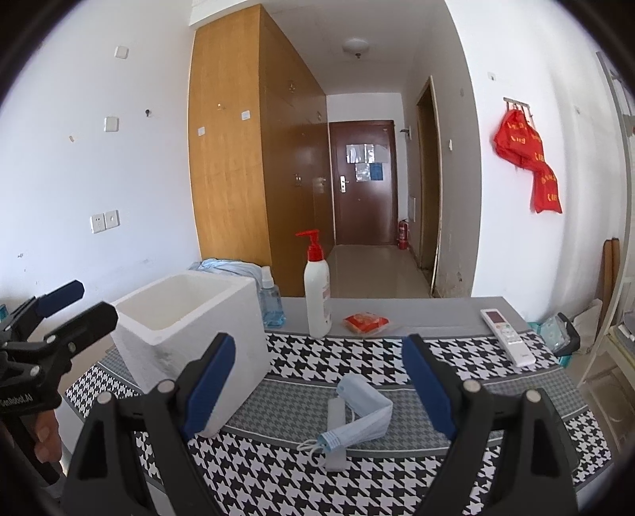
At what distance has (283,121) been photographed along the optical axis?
1624mm

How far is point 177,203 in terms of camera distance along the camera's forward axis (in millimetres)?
1389

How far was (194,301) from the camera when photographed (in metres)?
0.370

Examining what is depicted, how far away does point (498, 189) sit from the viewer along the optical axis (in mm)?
1011

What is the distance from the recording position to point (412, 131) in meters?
2.592

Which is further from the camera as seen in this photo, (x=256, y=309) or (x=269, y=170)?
(x=269, y=170)

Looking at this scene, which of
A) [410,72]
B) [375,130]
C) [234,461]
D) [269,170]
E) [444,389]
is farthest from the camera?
[375,130]

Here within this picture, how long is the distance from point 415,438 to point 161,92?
193.4cm

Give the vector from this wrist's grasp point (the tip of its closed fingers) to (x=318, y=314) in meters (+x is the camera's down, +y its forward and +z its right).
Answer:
(0.043, 0.304, -0.001)

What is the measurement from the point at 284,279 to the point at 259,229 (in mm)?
454

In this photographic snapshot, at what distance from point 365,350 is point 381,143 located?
370.9cm

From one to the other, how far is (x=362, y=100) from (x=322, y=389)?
407.0 cm

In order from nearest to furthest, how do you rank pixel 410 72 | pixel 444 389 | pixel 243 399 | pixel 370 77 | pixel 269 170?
pixel 444 389
pixel 243 399
pixel 269 170
pixel 410 72
pixel 370 77

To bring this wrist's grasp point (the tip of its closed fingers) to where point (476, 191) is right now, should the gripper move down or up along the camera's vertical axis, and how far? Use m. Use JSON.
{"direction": "up", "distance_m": 0.483}

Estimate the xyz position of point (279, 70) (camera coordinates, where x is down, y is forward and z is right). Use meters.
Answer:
(-1.568, 1.416, -0.303)

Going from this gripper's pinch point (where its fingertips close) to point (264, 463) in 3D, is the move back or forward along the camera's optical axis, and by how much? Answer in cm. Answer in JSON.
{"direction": "forward", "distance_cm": 8.1}

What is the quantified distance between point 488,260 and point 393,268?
68.59 inches

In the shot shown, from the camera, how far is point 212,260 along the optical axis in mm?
1643

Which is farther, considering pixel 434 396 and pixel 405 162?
pixel 405 162

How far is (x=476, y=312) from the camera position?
1.534 feet

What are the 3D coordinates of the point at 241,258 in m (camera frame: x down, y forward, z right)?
(-0.079, 1.620, -0.524)

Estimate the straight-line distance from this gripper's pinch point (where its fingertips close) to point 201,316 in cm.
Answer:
16.0

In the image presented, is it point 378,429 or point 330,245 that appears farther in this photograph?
point 330,245

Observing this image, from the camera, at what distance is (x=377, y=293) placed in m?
2.290

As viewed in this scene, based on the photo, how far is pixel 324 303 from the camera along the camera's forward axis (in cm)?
43.3

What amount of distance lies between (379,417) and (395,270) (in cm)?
271.5

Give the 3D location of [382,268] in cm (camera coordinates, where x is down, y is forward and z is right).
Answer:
(-1.5, 289.0, 78.4)
